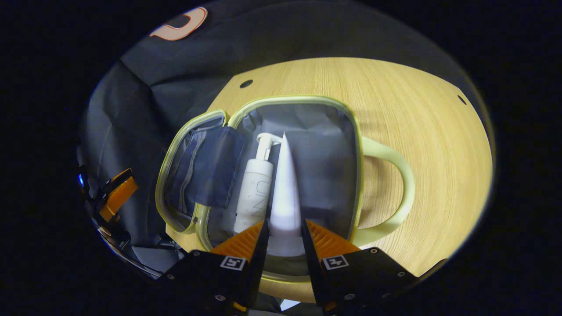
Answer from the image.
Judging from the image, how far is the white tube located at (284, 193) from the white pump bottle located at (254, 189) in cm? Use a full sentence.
Between the white tube located at (284, 193) and the white pump bottle located at (254, 189), the distance is 5.6 centimetres.
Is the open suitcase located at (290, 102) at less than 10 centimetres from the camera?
no
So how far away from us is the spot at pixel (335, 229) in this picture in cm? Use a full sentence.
In camera coordinates, the spot at pixel (335, 229) has a depth of 17.1 centimetres.
